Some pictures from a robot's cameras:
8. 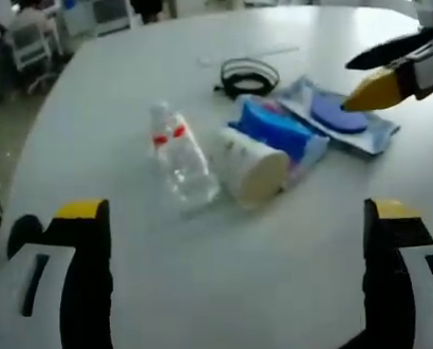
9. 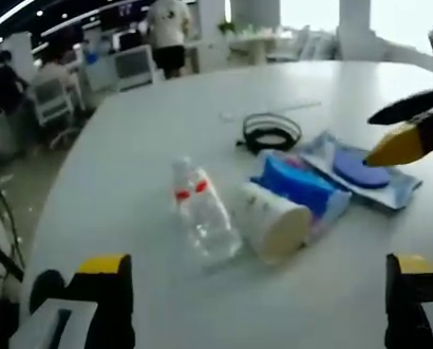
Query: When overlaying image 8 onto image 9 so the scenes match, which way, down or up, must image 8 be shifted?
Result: Down.
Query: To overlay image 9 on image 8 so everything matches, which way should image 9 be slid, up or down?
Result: Up.
